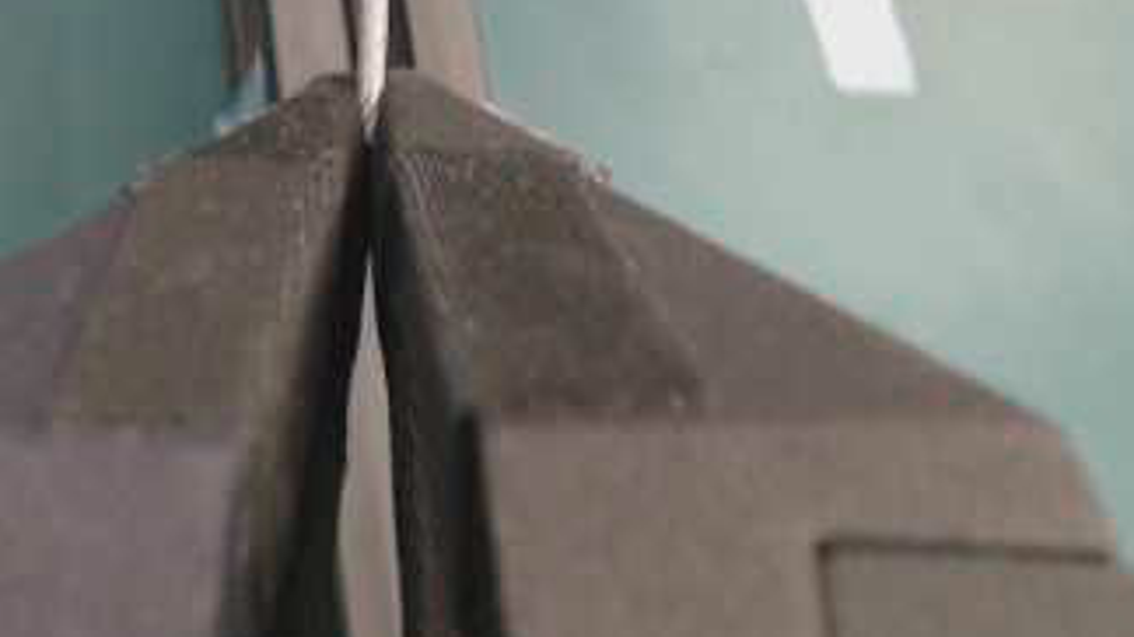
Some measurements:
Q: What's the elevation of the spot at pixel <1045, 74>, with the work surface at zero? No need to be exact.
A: 0.00 m
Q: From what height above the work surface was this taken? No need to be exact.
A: 0.20 m
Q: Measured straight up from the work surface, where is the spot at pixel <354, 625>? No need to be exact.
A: 0.04 m
